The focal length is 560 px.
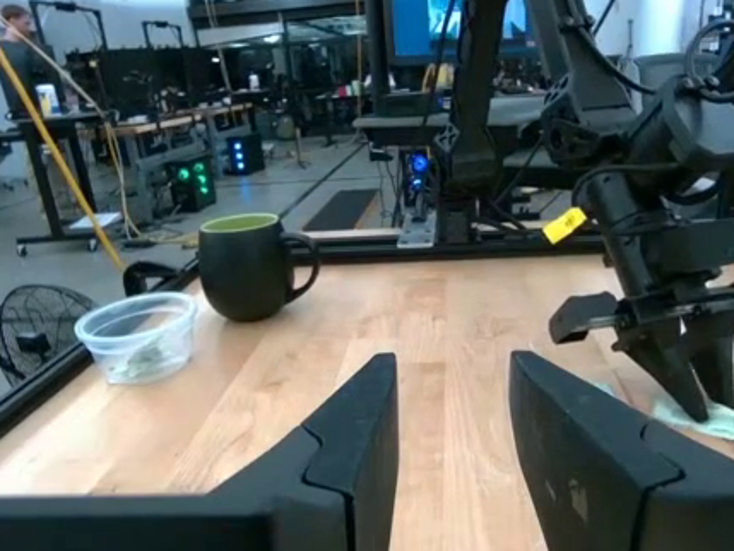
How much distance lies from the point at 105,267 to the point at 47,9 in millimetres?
2033

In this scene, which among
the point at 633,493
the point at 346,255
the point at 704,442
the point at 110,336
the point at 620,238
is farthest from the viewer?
the point at 346,255

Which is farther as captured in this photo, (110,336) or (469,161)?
(469,161)

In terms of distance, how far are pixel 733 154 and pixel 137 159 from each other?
4.095 meters

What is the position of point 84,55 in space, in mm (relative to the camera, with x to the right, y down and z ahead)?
(-1766, -1382, 3545)

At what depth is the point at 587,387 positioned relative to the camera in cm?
8.4

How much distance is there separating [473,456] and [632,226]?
198mm

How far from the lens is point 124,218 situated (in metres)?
3.938

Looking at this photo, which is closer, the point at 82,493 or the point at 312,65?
the point at 82,493

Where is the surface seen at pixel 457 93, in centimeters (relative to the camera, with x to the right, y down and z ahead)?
(10.8, -21.6, 64.8)

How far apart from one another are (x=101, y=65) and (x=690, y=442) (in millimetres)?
4080

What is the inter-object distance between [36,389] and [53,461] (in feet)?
0.346

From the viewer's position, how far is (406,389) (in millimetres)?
460

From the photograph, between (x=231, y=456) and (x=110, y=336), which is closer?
(x=231, y=456)

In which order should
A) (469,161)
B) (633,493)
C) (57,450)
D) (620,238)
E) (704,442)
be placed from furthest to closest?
(469,161)
(57,450)
(620,238)
(704,442)
(633,493)

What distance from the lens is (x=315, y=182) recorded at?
4.505 m

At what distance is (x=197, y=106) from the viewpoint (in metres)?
4.443

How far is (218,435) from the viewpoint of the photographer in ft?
1.399

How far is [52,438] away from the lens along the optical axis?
17.51 inches

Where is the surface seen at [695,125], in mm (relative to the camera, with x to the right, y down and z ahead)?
(217, -99, 352)

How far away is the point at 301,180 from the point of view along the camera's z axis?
4.712 m

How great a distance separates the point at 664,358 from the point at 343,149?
512.7cm

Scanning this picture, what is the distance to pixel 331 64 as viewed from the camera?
5.081 metres
